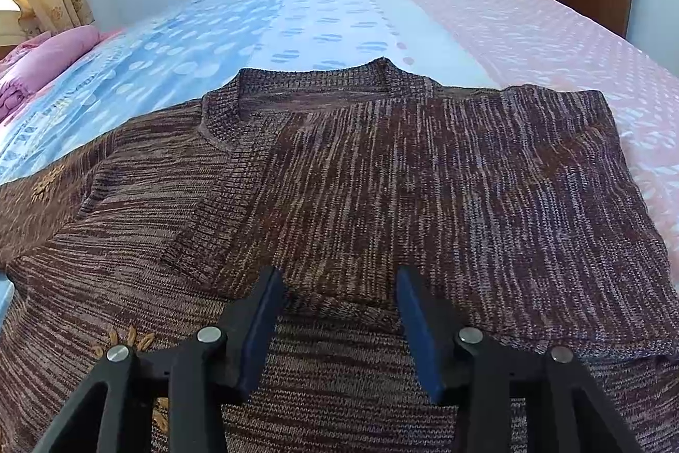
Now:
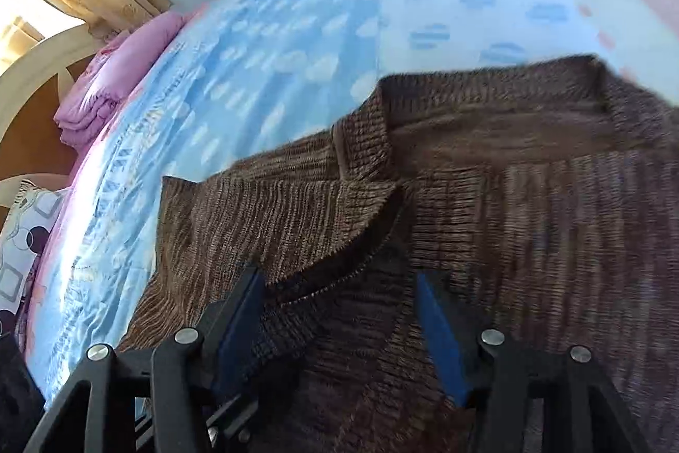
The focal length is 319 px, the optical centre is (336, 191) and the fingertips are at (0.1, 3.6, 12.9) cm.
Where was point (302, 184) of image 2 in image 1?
[174, 126]
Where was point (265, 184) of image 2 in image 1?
[151, 123]
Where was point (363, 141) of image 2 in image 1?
[221, 103]
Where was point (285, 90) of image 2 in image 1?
[177, 83]
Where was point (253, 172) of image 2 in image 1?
[144, 119]
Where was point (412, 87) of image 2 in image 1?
[262, 78]
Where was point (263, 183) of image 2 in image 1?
[149, 123]
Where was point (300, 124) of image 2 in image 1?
[184, 98]
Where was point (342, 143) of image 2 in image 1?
[207, 104]
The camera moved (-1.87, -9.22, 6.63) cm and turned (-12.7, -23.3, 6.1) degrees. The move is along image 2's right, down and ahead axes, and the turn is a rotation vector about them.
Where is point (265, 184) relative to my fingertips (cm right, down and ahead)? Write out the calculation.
Match in image 1: (151, 123)
Lens distortion: large, but it has little effect on this depth
Corrected for the turn = (151, 123) rotated by (12.7, 23.3, -6.1) degrees = (283, 71)
Disparity in y = 71 - 184 = -113 px
Pixels from centre = 71 - 191 = -120 px
Depth = (focal length × move down - pixels from centre × move ahead) / disparity = (319 × (-9.22) - (-120) × 6.63) / (-113) = (-2941.18 - (-795.6)) / (-113) = -2145.58 / (-113) = 19.0 cm
Right of the camera = (x - centre x) × depth / focal length = (265 - 336) × 19.0 / 319 = -4.2 cm
Down from the camera = (y - centre y) × depth / focal length = (184 - 191) × 19.0 / 319 = -0.4 cm
From the fingertips = (right, down, depth) - fingertips = (-4.2, -0.4, 19.0) - (0.1, 3.6, 12.9) = (-4.3, -4.0, 6.1) cm
Between the fingers? no
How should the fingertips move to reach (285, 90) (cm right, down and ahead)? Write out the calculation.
Match in image 1: (177, 83)
Lens distortion: too large to triangulate
Depth ≈ 25.8 cm
Right of the camera ≈ -4.4 cm
Down from the camera ≈ -8.6 cm
From the fingertips = (right, down, depth) - fingertips = (-4.4, -8.6, 25.8) - (0.1, 3.6, 12.9) = (-4.5, -12.2, 12.9) cm
Between the fingers? no
